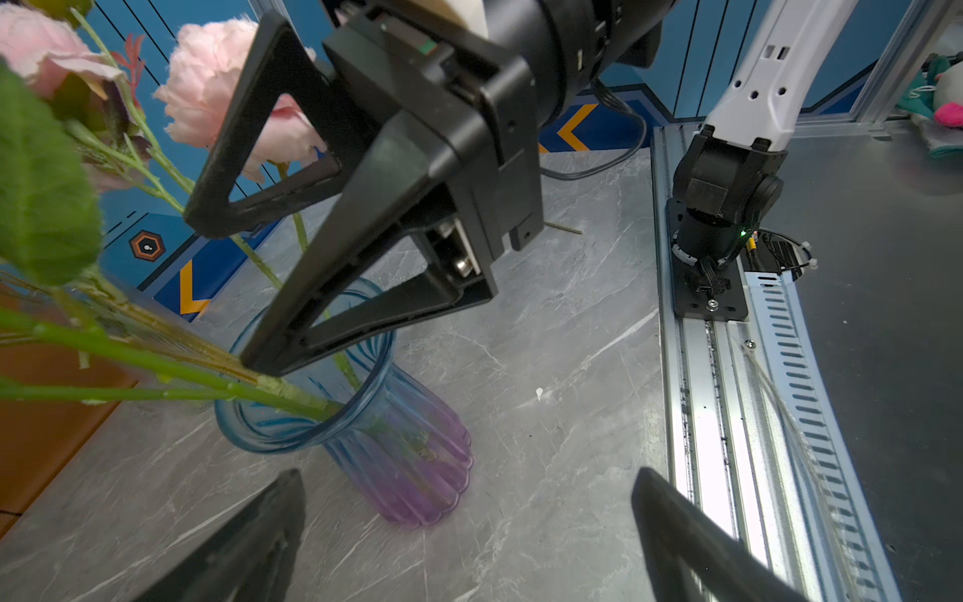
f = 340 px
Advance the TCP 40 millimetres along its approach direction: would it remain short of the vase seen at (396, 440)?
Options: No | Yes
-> Yes
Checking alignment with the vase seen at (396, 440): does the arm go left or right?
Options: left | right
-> left
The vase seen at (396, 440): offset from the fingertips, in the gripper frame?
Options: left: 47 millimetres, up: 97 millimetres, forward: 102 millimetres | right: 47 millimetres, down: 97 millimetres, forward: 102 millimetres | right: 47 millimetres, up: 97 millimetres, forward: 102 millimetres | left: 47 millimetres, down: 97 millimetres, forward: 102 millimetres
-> left: 47 millimetres, down: 97 millimetres, forward: 102 millimetres
